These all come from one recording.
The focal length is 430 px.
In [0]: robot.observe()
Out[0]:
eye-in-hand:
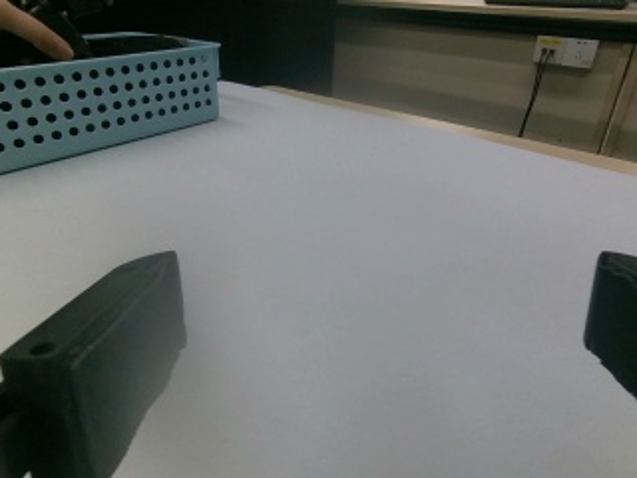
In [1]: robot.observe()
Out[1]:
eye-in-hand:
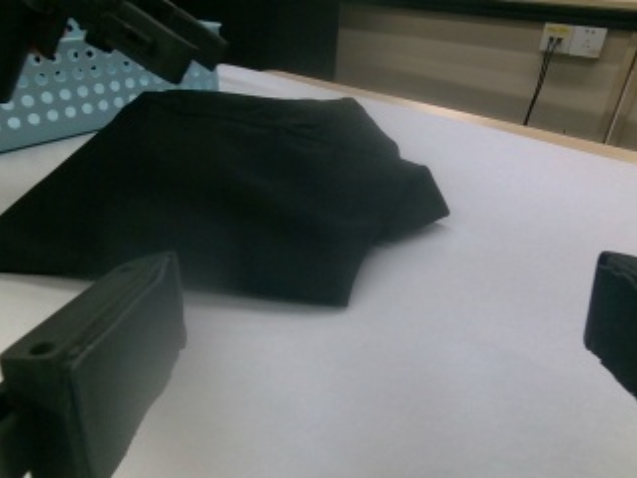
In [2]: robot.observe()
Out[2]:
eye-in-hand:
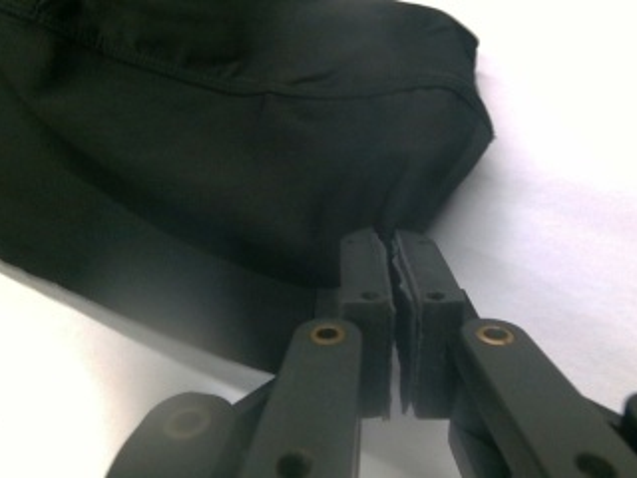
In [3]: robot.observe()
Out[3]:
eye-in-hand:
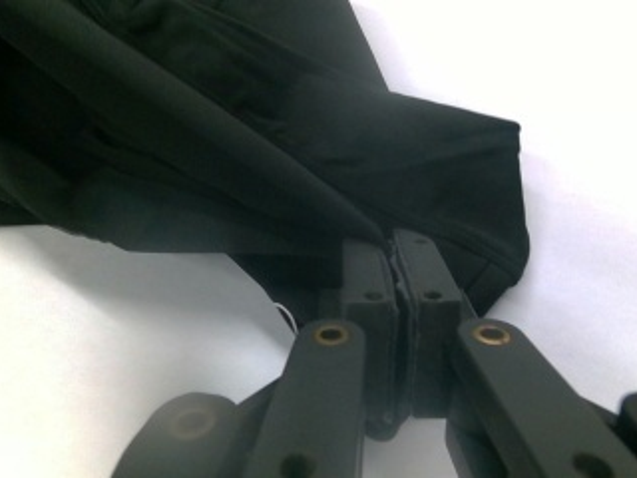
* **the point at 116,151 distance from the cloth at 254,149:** 58 mm
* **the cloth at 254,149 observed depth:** 129 mm
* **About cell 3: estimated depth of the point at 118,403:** 134 mm
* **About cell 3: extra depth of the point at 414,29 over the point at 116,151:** 76 mm
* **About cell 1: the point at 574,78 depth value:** 1256 mm
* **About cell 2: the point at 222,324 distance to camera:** 126 mm
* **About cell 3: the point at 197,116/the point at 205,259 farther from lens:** the point at 205,259
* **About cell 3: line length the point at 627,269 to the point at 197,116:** 150 mm
